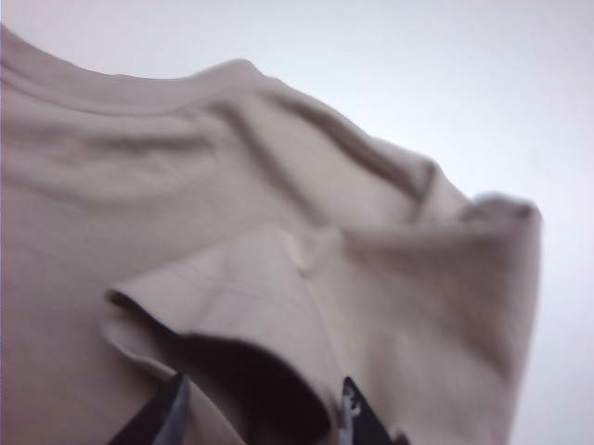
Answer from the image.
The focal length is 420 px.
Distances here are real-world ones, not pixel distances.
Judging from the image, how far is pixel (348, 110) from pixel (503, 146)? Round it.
0.09 m

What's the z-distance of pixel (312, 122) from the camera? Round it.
0.24 m

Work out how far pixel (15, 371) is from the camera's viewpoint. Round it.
0.21 m

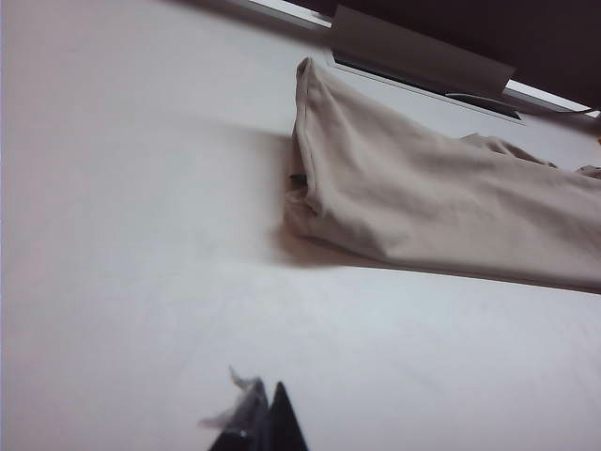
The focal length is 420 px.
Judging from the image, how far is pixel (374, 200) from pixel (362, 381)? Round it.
0.17 m

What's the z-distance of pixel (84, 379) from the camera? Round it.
0.24 m

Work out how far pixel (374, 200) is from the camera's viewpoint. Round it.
0.40 m

